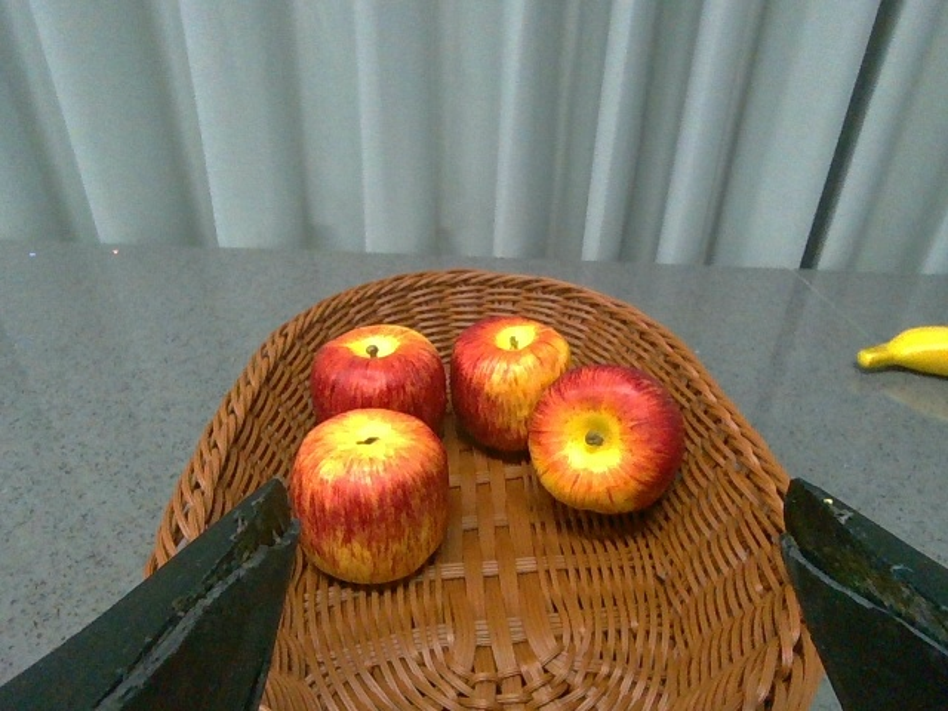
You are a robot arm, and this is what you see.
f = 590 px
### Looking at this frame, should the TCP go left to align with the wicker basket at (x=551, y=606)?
Nope

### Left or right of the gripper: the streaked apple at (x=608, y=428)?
Right

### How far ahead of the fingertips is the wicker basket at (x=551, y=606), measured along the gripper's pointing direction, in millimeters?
88mm

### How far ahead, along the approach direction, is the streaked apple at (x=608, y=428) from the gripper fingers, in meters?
0.133m

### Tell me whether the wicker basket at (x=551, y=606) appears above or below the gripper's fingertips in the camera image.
Below

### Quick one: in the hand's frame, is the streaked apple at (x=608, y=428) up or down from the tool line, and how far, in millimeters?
84mm down

